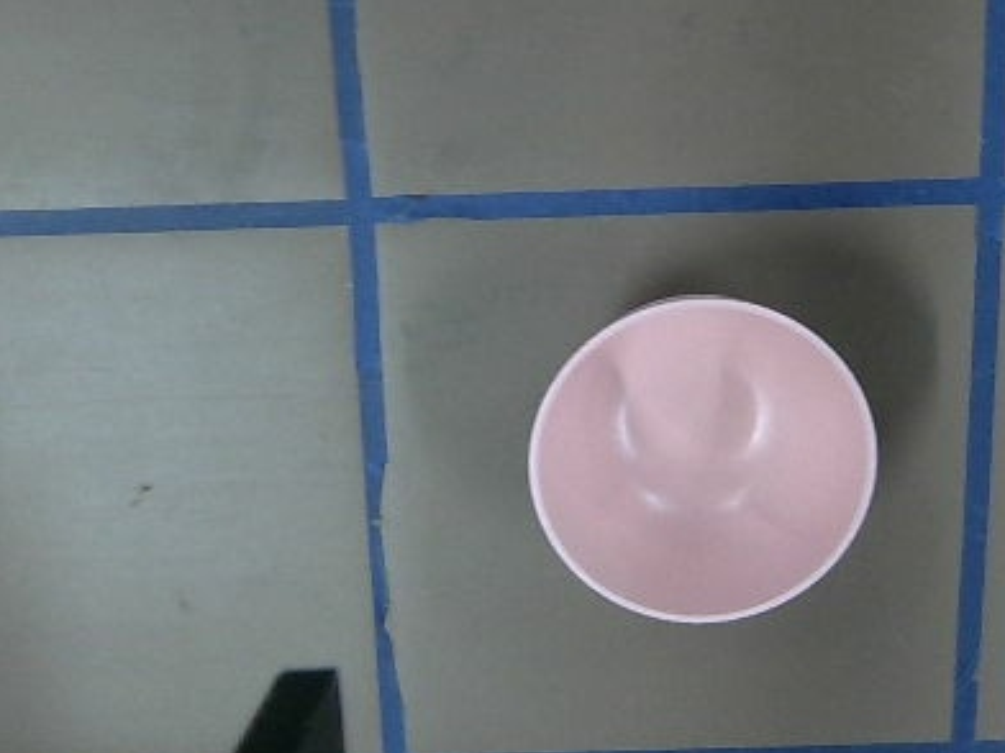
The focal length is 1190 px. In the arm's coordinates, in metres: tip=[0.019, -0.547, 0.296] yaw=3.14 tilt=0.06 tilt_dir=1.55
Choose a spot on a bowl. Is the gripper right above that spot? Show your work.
Bowl: pixel (701, 457)
Spot straight below the gripper: (651, 318)
Error right in the picture ≈ 0.019 m
Error up in the picture ≈ -0.068 m
Picture right, in the arm's axes = (cos(yaw), sin(yaw)) = (cos(3.14), sin(3.14)) = (-1.000, 0.002)
Picture up, in the arm's axes = (-sin(yaw), cos(yaw)) = (-0.002, -1.000)
Move = error right × picture right + error up × picture up = 0.019 × (-1.000, 0.002) + (-0.068) × (-0.002, -1.000) = (-0.019, 0.068) m
Goal = tip + move = (0.019, -0.547) + (-0.019, 0.068) = (0.000, -0.479) m
Length of the move = √((-0.019)² + 0.068²) = 0.071 m
Lined up (within 0.02 m)? 0.071 ≥ 0.02, so no
